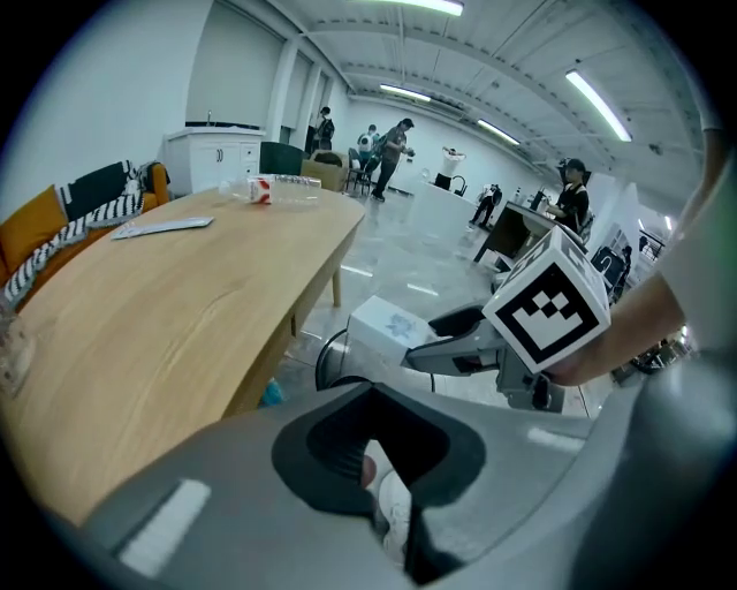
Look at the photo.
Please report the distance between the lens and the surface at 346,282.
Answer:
The surface at 346,282 sits about 920 mm away.
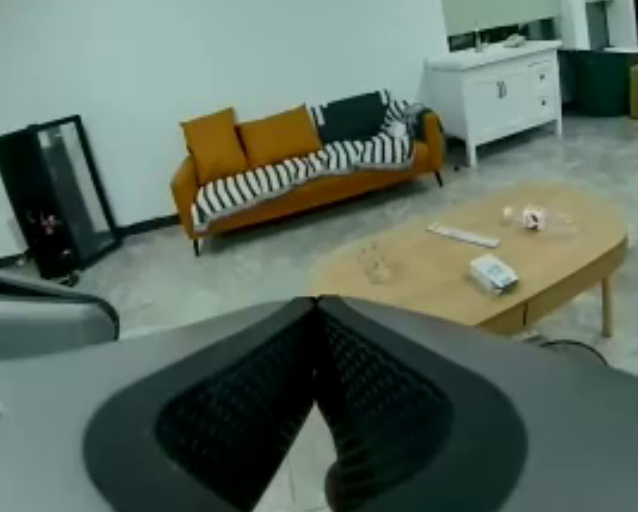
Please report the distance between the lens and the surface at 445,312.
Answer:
The surface at 445,312 sits about 875 mm away.
